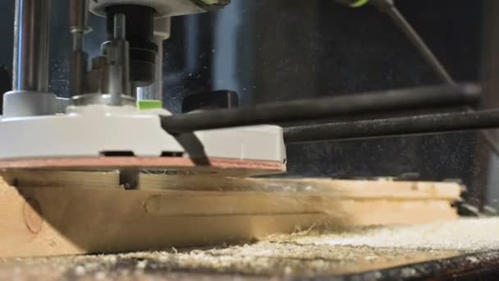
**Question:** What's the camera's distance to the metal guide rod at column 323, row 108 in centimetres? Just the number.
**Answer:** 44.8

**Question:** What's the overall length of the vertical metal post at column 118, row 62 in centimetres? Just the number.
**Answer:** 5.1

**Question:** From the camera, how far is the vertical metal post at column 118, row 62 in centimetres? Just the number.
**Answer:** 53.4

